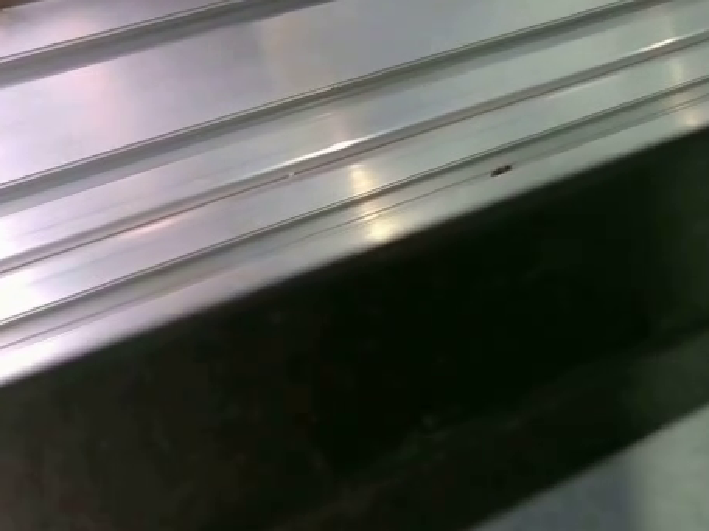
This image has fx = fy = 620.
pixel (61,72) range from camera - 19 centimetres.
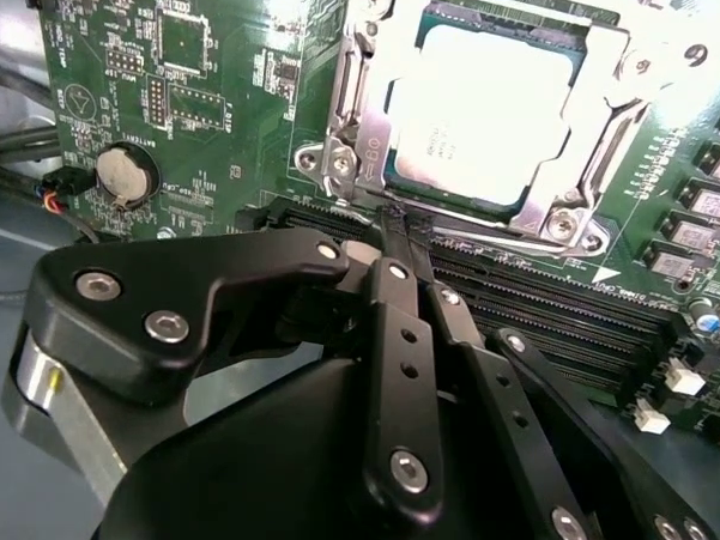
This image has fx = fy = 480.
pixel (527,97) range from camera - 12 centimetres.
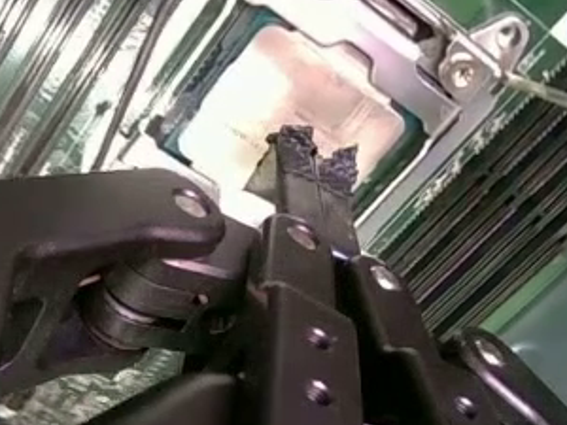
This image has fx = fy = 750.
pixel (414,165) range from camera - 19 centimetres.
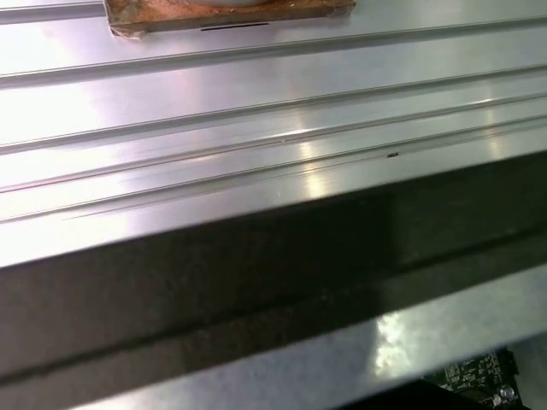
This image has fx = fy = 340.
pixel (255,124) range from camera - 22 centimetres.
